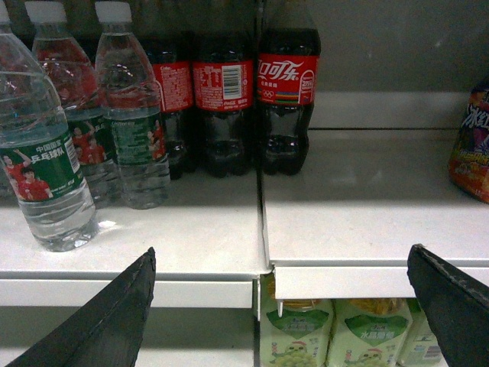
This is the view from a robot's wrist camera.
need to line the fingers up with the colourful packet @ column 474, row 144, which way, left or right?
My answer: right.
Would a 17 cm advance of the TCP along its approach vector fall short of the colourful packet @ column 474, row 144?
yes
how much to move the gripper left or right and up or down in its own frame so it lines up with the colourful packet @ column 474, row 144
It's 26.1 cm right and 7.0 cm down in the gripper's frame.
